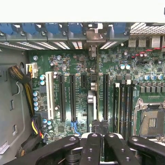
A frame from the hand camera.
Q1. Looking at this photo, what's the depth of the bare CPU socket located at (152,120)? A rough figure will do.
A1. 268 mm.

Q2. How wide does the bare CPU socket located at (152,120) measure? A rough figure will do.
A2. 48 mm.

